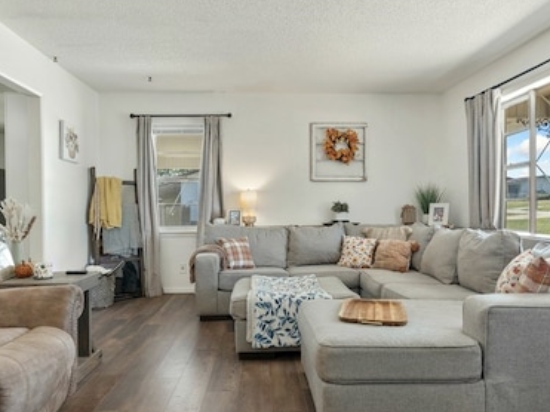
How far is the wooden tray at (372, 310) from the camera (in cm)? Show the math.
Opposite edges: (338, 312), (407, 315)
Real size ~ 36.4 cm
Size in pixels = sqrt((407 - 338)**2 + (315 - 312)**2) = 69 px
Focal length ~ 460 px
Depth = focal length * real size / size in pixels = 460 * 36.4 / 69 = 242.7 cm
